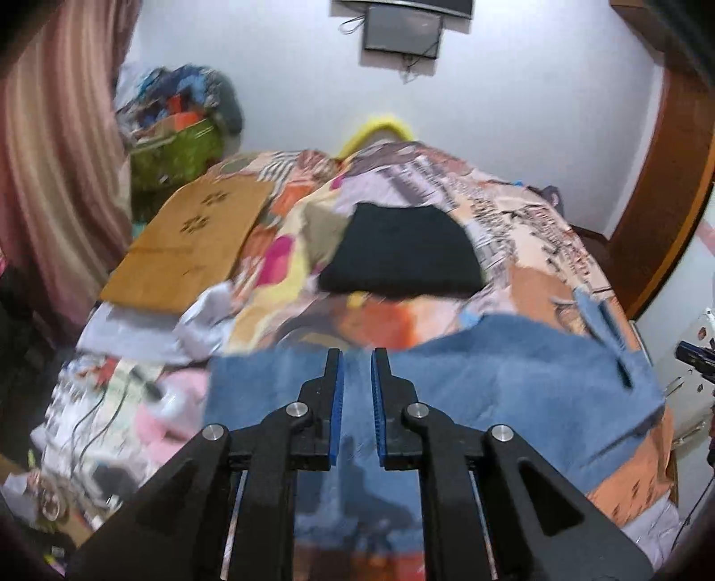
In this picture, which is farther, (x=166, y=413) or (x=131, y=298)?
(x=131, y=298)

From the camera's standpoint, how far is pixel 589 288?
45.7 cm

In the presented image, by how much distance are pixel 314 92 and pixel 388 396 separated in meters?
1.633

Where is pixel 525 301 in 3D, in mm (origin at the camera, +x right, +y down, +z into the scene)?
(271, 21, 386)

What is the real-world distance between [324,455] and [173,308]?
1.594 ft

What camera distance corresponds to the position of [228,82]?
108.6 centimetres

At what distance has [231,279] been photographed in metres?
0.513

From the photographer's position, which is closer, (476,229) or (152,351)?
(152,351)

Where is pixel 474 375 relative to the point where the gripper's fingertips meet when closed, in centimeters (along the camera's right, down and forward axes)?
(11.3, 4.9, 10.8)

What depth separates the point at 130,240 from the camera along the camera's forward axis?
1122mm

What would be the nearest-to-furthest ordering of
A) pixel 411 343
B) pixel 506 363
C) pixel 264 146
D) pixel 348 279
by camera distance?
pixel 506 363, pixel 411 343, pixel 348 279, pixel 264 146

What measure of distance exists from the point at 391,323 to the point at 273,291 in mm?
190

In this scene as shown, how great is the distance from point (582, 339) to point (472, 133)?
1536 mm

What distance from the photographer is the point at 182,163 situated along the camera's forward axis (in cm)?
109.2

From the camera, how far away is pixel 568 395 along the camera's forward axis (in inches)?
8.13

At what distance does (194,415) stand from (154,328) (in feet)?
0.826

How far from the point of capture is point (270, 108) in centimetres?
128.8

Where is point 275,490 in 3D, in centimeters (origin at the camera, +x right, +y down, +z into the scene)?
(-1.8, 4.4, 4.6)

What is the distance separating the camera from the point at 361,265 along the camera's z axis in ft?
1.341

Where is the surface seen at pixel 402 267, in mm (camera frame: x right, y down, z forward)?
(67, -32, 410)

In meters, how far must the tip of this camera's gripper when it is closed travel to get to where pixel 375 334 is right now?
0.204

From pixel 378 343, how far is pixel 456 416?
0.440 feet

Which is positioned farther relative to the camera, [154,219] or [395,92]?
[395,92]

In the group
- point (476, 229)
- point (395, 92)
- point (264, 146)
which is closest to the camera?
point (476, 229)

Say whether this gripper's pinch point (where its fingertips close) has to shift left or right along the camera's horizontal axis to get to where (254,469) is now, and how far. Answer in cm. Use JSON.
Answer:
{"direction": "left", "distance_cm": 2.4}

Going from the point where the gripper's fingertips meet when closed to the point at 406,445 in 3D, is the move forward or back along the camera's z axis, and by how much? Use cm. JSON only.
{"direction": "back", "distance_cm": 6.5}

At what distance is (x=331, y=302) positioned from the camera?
0.382 m
